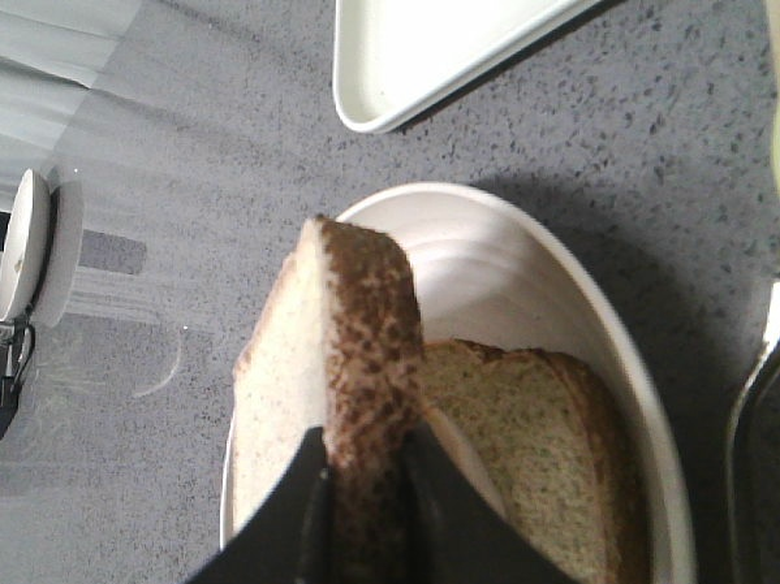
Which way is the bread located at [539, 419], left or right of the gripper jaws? I'm going with right.
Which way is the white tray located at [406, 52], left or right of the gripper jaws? I'm going with right.
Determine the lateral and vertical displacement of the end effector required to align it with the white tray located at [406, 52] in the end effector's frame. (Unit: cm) It's 1.4 centimeters right and 7.2 centimeters up in the gripper's frame.
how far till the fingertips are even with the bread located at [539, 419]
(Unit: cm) Close to 3.4 centimeters.
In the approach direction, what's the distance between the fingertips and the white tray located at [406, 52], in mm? 178 millimeters ahead.
